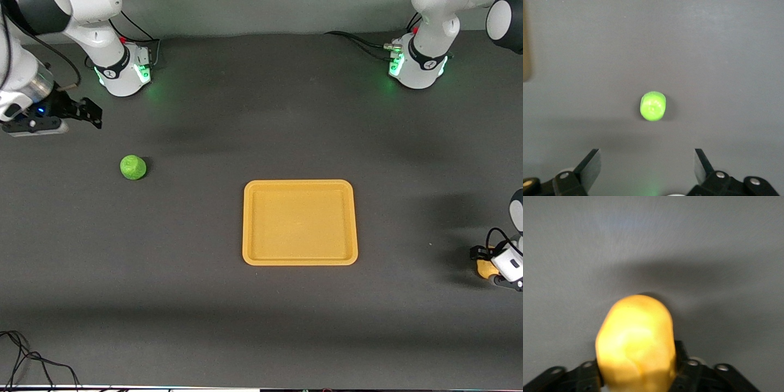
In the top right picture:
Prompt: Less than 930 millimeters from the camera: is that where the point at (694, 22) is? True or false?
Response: True.

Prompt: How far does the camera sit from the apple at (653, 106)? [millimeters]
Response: 386 millimeters.

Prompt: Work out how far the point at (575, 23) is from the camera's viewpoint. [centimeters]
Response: 40.8 centimeters.

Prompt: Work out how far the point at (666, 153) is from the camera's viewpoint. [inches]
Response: 18.7 inches.

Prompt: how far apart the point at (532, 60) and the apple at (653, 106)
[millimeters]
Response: 357 millimeters.

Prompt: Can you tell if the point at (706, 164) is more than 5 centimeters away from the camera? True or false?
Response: True.

